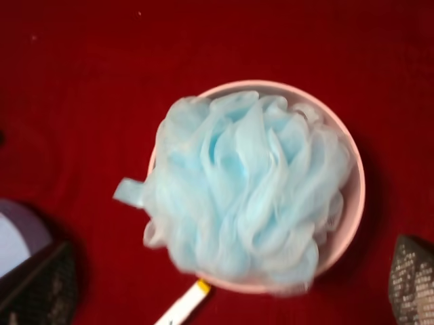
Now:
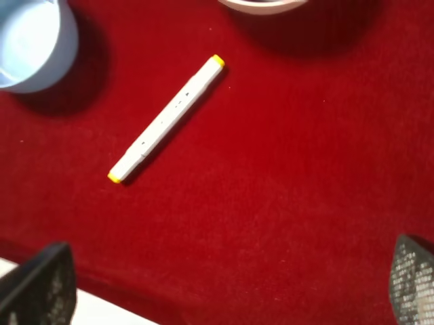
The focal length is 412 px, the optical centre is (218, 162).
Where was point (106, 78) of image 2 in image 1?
[83, 294]
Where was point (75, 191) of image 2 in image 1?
out of view
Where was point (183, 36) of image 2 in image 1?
[165, 253]
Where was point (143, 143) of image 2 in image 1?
out of view
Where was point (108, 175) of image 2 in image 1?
out of view
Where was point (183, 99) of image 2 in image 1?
out of view
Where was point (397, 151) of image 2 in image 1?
out of view
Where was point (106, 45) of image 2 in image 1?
[82, 259]
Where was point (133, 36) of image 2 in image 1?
[112, 251]
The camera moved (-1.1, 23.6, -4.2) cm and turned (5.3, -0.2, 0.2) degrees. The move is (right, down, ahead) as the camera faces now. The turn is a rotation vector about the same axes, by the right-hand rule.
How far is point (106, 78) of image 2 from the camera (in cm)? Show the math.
In image 1: (83, 294)
Lens distortion: small
With the camera's turn undone = (83, 294) rotated by (-5.3, 0.2, -0.2) degrees = (80, 338)
Parallax in y = 338 − 78 = 260 px
Pixels from centre = 338 − 162 = 176 px
Depth = (focal length × move down − pixels from centre × move ahead) / parallax = (412 × 23.6 − 176 × (-4.2)) / 260 = (9723.2 − (-739.2)) / 260 = 10462.4 / 260 = 40.2 cm
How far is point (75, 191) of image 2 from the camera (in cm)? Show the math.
In image 1: out of view, so can't triangulate
Depth ≈ 40.6 cm
